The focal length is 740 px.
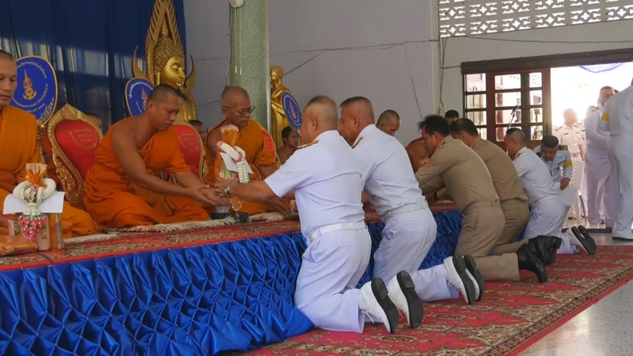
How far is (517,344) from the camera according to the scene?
321 centimetres

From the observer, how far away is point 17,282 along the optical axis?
2.53 meters

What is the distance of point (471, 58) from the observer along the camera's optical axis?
9898 millimetres

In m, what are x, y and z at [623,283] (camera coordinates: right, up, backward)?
(2.04, -0.70, -4.96)

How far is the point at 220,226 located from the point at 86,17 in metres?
6.30

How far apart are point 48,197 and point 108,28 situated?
23.7ft

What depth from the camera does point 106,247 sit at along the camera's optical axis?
3.08 m

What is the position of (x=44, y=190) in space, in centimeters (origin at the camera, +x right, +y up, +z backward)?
(-108, -5, -297)

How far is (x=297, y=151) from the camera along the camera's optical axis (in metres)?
3.54

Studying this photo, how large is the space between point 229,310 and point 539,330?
57.4 inches

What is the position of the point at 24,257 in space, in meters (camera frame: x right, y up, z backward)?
(-1.06, -0.29, -2.71)

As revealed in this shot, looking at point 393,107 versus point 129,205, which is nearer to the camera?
point 129,205

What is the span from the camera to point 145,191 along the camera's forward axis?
4.76m

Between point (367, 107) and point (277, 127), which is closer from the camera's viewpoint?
point (367, 107)

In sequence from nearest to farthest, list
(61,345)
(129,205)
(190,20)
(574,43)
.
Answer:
1. (61,345)
2. (129,205)
3. (574,43)
4. (190,20)

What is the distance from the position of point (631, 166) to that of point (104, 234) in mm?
5708

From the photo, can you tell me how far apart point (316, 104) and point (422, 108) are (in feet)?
21.5

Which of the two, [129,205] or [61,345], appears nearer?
[61,345]

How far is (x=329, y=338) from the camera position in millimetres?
3361

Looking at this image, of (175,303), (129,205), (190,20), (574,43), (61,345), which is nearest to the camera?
(61,345)

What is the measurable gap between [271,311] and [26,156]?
153cm

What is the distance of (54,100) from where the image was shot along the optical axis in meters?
6.03

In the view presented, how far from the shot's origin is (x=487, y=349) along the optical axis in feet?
10.2
